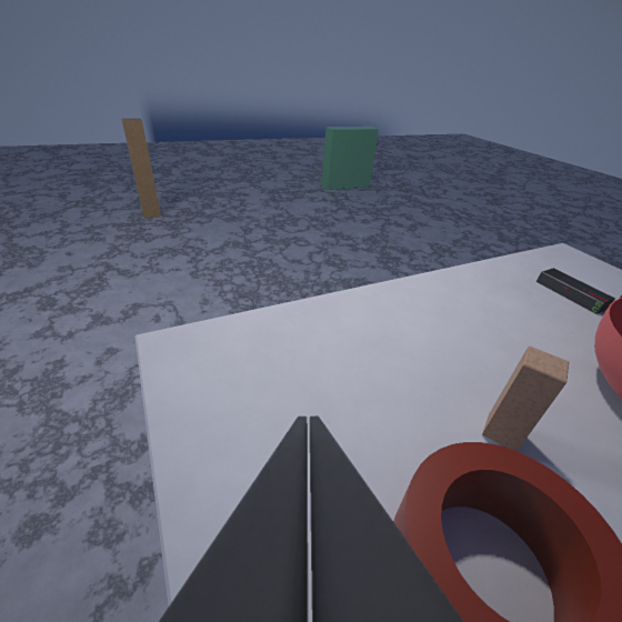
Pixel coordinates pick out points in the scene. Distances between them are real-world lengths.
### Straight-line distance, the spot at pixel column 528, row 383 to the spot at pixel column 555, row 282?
Roughly 31 cm

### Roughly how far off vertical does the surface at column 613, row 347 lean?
Roughly 3 degrees

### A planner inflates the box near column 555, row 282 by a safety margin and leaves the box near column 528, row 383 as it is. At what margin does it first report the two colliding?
Roughly 25 cm

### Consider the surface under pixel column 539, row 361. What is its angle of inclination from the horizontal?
Roughly 0 degrees

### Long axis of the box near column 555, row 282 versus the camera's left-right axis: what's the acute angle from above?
Roughly 61 degrees

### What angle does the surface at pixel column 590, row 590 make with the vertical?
Roughly 0 degrees

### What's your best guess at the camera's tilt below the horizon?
Roughly 37 degrees

